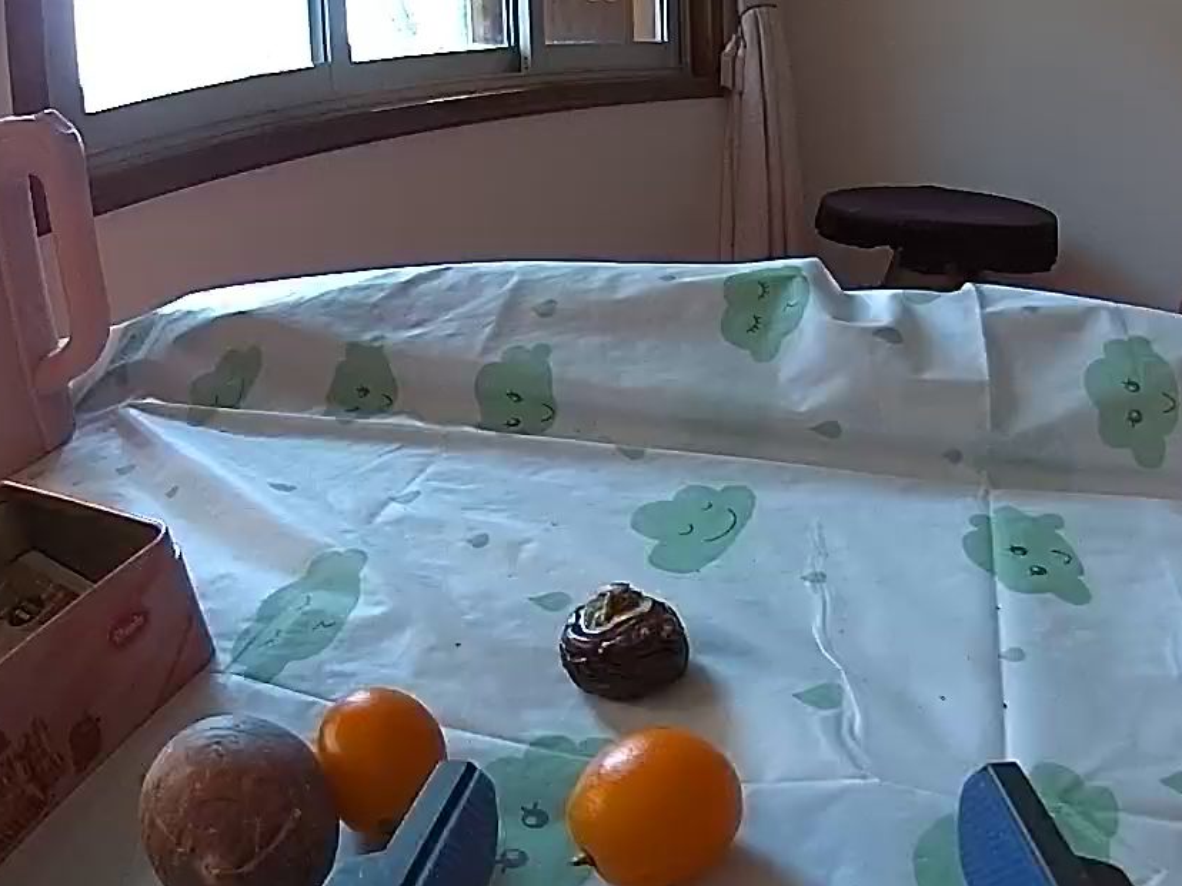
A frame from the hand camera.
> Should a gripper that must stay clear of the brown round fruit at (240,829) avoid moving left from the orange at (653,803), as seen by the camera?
Yes.
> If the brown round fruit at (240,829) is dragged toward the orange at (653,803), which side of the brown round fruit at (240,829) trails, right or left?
Left.
